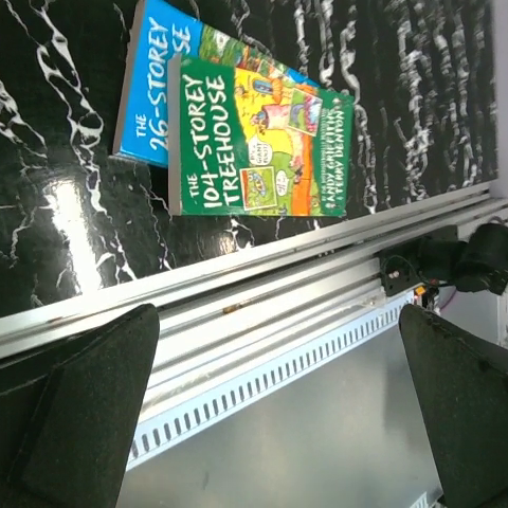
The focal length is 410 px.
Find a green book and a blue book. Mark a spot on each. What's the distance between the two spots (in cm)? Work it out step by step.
Green book: pixel (259, 143), depth ~ 38.5 cm
Blue book: pixel (165, 32), depth ~ 34.2 cm
Difference across the image ~ 11.2 cm
Depth difference = 38.5 - 34.2 = 4.3 cm
Distance = sqrt(difference across the image**2 + depth difference**2) = sqrt(11.2**2 + 4.3**2) = 12.0 cm
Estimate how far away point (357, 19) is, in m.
0.513
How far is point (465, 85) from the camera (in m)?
0.685
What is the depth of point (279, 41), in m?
0.444
